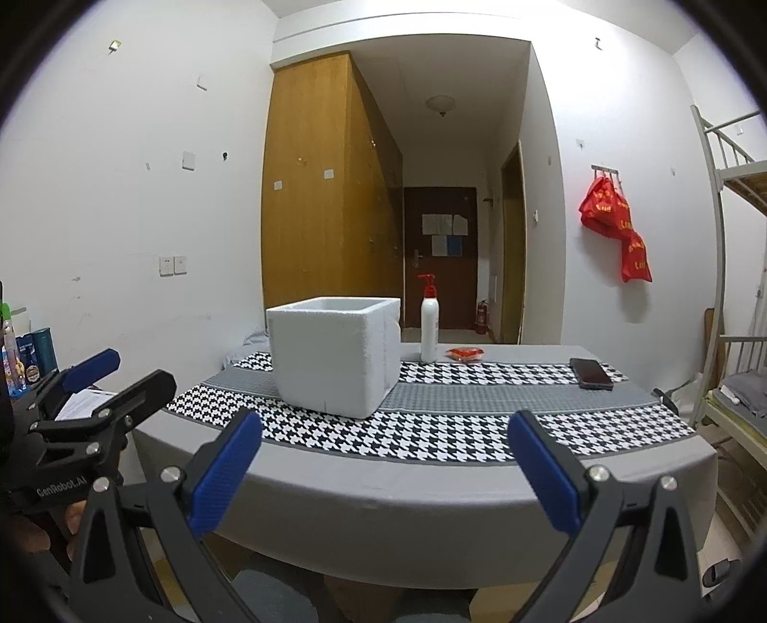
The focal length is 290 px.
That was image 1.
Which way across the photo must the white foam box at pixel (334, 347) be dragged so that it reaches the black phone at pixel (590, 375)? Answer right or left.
right
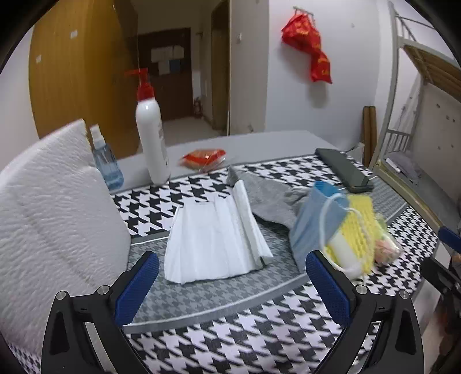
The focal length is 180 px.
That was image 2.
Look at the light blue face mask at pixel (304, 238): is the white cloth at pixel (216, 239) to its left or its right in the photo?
left
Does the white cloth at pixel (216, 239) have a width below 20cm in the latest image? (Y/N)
Y
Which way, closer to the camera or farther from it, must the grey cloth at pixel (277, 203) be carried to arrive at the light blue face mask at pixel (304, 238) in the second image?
closer
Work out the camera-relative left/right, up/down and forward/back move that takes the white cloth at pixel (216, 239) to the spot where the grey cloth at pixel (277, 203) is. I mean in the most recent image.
right 8.1cm, up 4.1cm, forward 3.8cm
